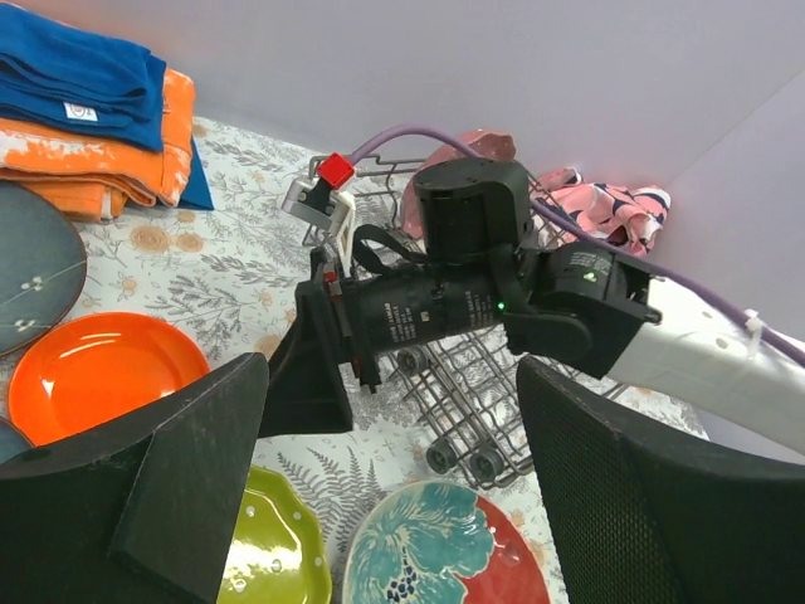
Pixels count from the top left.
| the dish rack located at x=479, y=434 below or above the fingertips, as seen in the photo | below |
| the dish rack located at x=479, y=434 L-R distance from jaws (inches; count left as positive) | -3 |
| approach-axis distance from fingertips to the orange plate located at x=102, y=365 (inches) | 6 |
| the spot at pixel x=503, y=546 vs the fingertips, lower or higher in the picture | lower |
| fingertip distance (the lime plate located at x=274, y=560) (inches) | 13 |
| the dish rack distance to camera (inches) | 19 |
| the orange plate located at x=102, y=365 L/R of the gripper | left |
